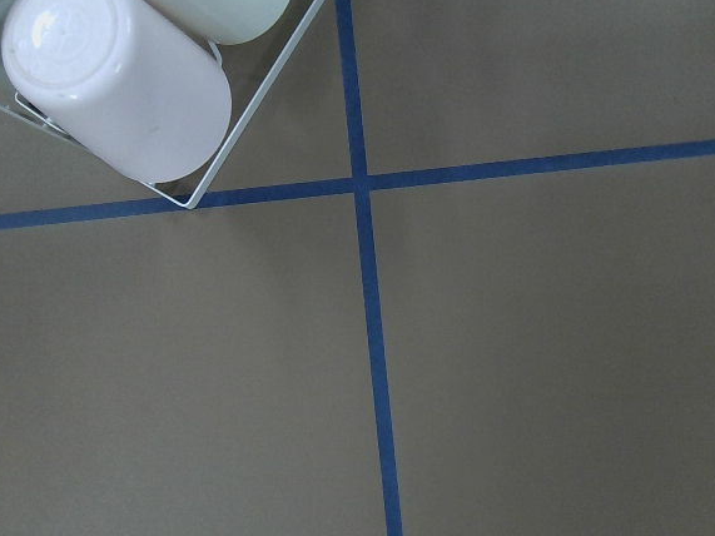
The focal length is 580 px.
Input: Please tell me the depth of the point at 356,55 as seen from the camera.
A) 38 cm B) 61 cm
Output: A
Input: How far is the point at 626,283 from me, looking through this camera?
A) 82 cm B) 38 cm C) 56 cm
Output: B
Input: What depth would a depth sensor at the camera report for the point at 266,530?
A) 86 cm B) 38 cm C) 57 cm D) 25 cm
Output: B
Input: Guess how far the point at 441,469 is from the lens.
A) 38 cm B) 53 cm
Output: A
Input: Is the point at 477,20 in excess of 70 cm from the lens?
A) Yes B) No
Output: B
Input: Give me the depth of the point at 571,396.
A) 11 cm B) 6 cm C) 21 cm D) 38 cm
Output: D
